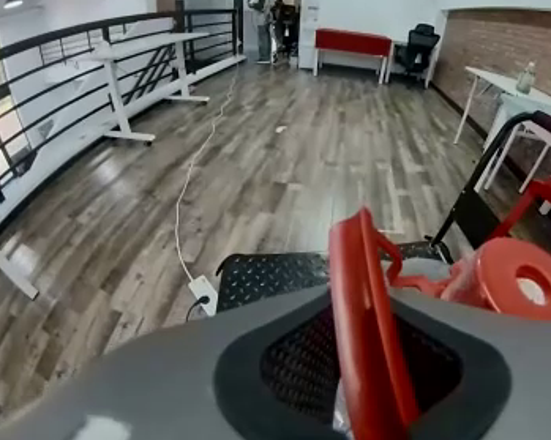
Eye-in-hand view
Please compare point (305, 26) and point (337, 119) and say which is nearer to the camera.
[A] point (337, 119) [B] point (305, 26)
[A]
I'd like the distance from the camera to point (305, 51).
[A] 4.68 m [B] 2.24 m [C] 1.07 m [D] 9.81 m
[B]
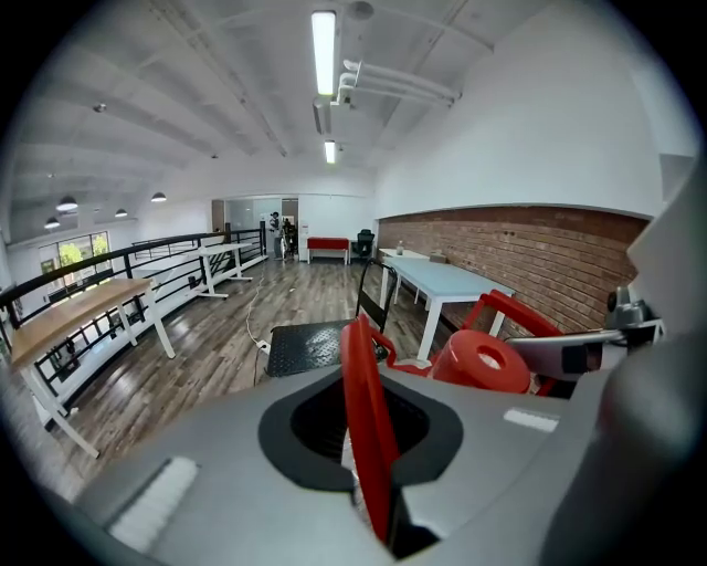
Please compare point (418, 324) and point (326, 208) and say which is nearer to the camera.
[A] point (418, 324) [B] point (326, 208)
[A]
I'd like the distance from the camera to point (357, 251).
[A] 2.09 m [B] 3.11 m
[B]
